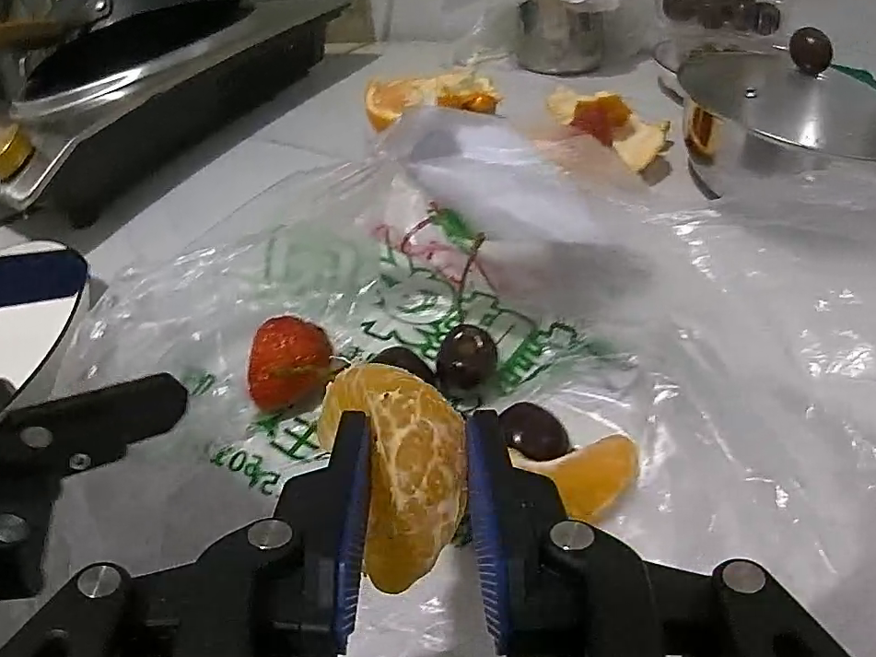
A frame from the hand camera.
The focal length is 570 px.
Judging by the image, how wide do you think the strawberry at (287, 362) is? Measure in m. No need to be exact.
About 0.04 m, judging by the image.
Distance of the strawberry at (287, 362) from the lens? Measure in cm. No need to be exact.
Around 22 cm.
